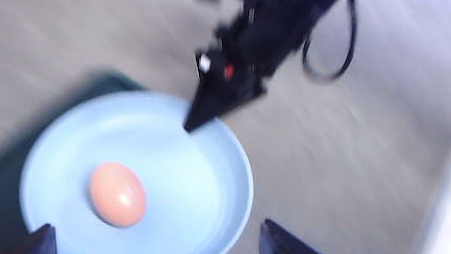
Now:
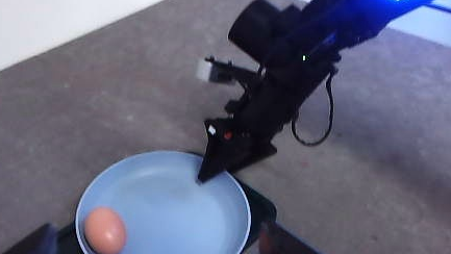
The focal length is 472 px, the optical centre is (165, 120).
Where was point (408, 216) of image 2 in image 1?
[339, 128]
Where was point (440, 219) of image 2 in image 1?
[370, 129]
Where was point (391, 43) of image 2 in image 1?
out of view
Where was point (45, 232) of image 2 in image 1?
on the gripper
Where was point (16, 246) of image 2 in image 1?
on the gripper
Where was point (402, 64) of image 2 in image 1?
out of view
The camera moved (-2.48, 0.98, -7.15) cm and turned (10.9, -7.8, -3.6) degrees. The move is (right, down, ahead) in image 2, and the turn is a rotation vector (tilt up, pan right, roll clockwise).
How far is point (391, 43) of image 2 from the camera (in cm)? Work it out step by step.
Same point in image 1: out of view, so can't triangulate
Estimated depth ≈ 92.7 cm
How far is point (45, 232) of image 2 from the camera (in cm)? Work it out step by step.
Same point in image 1: it moves with the camera, so can't triangulate
Estimated depth ≈ 11.7 cm
